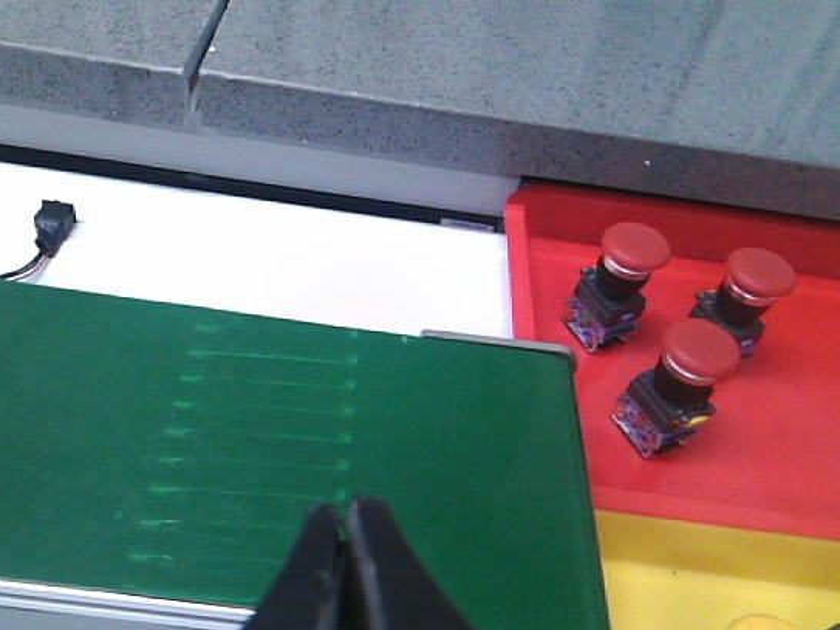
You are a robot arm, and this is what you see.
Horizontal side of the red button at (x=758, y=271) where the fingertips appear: left
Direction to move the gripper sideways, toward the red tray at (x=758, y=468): right.
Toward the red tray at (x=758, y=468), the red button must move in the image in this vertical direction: down.
